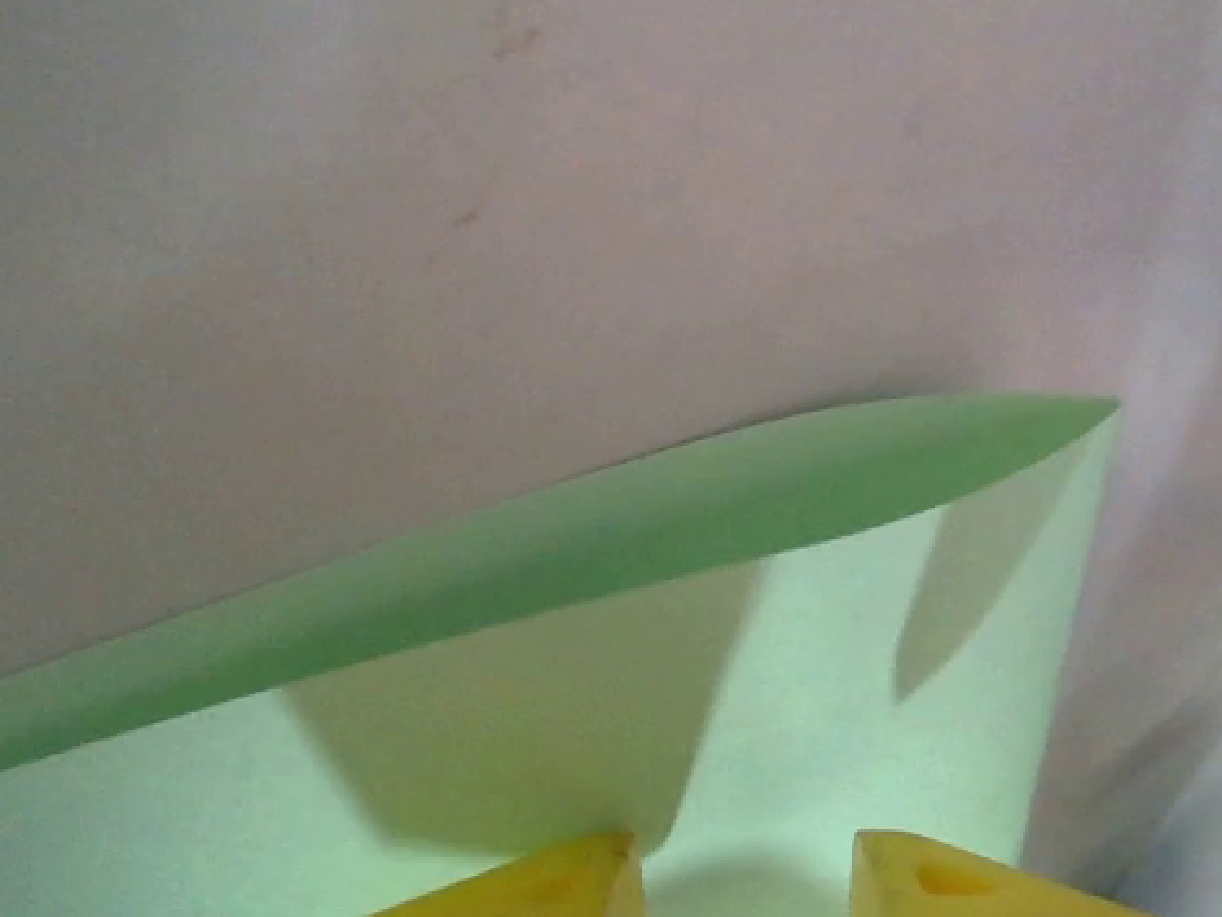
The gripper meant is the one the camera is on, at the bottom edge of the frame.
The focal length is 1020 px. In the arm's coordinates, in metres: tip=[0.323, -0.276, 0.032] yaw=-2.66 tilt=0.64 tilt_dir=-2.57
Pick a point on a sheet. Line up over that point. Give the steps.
Sheet: at (679, 664)
Going straight down, the gripper lands at: (683, 822)
Error right in the image ≈ 0.000 m
Error up in the image ≈ 0.019 m
Image right, in the arm's axes = (cos(yaw), sin(yaw)) = (cos(-2.66), sin(-2.66)) = (-0.886, -0.463)
Image up, in the arm's axes = (-sin(yaw), cos(yaw)) = (0.463, -0.886)
Move = error right × image right + error up × image up = 0.000 × (-0.886, -0.463) + 0.019 × (0.463, -0.886) = (0.009, -0.017) m
Target = tip + move = (0.323, -0.276) + (0.009, -0.017) = (0.332, -0.293) m
Length of the move = √(0.009² + (-0.017)²) = 0.019 m
Lined up to begin with (within 0.02 m)? 0.019 < 0.02, so yes
